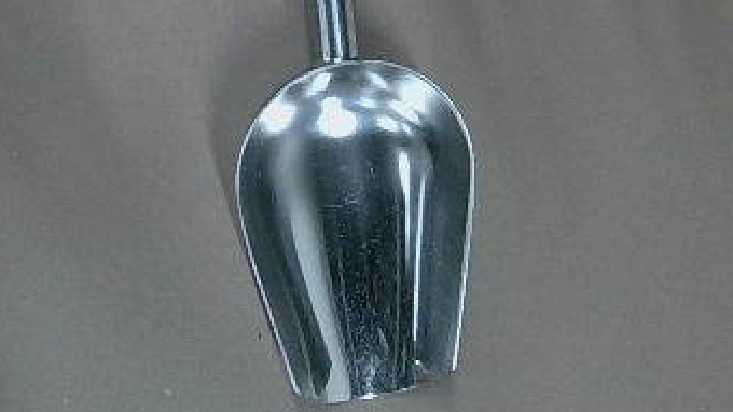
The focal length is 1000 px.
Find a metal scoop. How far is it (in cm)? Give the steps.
Location: (356, 162)
Edges: (264, 108), (455, 108)
Span in pixels = 455 - 264 = 191 px
True span ≈ 7.6 cm
Distance = focal length × true span / span in pixels = 1000 × 7.6 / 191 = 39.8 cm
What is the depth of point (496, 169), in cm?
44.2
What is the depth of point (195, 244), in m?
0.43
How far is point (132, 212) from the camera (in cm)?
42.4
